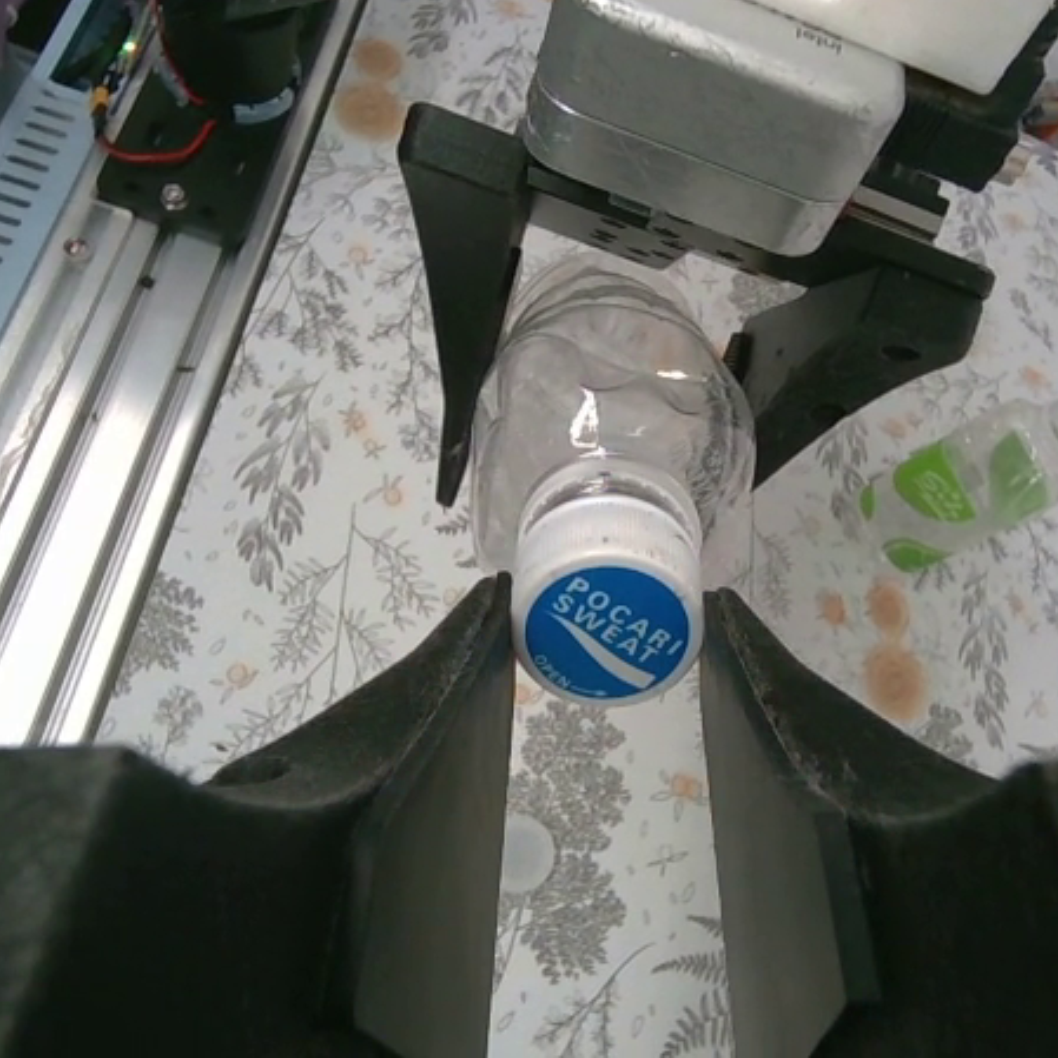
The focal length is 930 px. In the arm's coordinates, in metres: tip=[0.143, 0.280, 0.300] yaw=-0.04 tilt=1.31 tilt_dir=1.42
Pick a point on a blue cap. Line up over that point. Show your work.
Blue cap: at (609, 625)
Going straight down, the gripper lands at: (611, 607)
Error right in the image ≈ -0.006 m
Error up in the image ≈ -0.007 m
Image right, in the arm's axes = (cos(yaw), sin(yaw)) = (cos(-0.04), sin(-0.04)) = (0.999, -0.040)
Image up, in the arm's axes = (-sin(yaw), cos(yaw)) = (0.040, 0.999)
Move = error right · image right + error up · image up = -0.006 · (0.999, -0.040) + (-0.007) · (0.040, 0.999) = (-0.006, -0.007) m
Target = tip + move = (0.143, 0.280) + (-0.006, -0.007) = (0.137, 0.273) m
Length of the move = √((-0.006)² + (-0.007)²) = 0.009 m
Lined up already (within 0.02 m)? 0.009 < 0.02, so yes
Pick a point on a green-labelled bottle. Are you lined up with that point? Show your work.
Green-labelled bottle: at (950, 488)
Going straight down, the gripper lands at: (611, 607)
Error right in the image ≈ 0.258 m
Error up in the image ≈ 0.146 m
Image right, in the arm's axes = (cos(yaw), sin(yaw)) = (cos(-0.04), sin(-0.04)) = (0.999, -0.040)
Image up, in the arm's axes = (-sin(yaw), cos(yaw)) = (0.040, 0.999)
Move = error right · image right + error up · image up = 0.258 · (0.999, -0.040) + 0.146 · (0.040, 0.999) = (0.264, 0.136) m
Target = tip + move = (0.143, 0.280) + (0.264, 0.136) = (0.407, 0.416) m
Length of the move = √(0.264² + 0.136²) = 0.297 m
Lined up (within 0.02 m)? 0.297 ≥ 0.02, so no
